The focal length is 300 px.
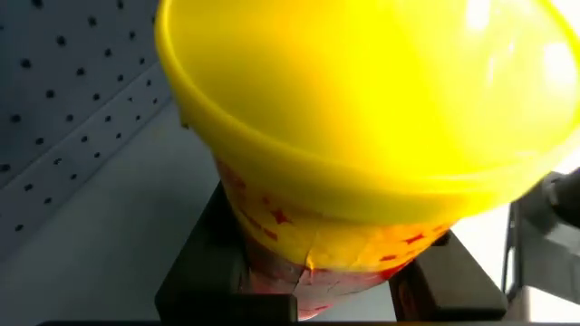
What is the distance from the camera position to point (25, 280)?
218 millimetres

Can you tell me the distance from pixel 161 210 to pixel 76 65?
0.13 m

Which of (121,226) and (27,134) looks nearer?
(27,134)

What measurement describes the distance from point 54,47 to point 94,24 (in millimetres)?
33

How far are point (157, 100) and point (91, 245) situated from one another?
0.480 feet

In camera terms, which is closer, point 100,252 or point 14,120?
point 14,120

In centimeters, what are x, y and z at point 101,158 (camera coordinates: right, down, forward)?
(-16.8, -0.9, 26.2)

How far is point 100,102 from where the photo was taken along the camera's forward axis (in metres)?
0.24

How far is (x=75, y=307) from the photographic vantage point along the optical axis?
21.2 cm

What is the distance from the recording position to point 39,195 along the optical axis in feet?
0.74

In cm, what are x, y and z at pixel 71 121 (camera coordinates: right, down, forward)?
(-16.7, -3.6, 22.4)

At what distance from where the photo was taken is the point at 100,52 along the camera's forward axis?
0.22 meters

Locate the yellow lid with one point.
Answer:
(381,91)

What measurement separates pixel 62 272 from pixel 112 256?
0.04m

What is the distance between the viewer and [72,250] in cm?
23.2

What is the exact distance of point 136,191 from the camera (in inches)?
10.25

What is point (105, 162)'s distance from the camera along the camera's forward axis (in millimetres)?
269

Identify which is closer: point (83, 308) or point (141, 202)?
point (83, 308)
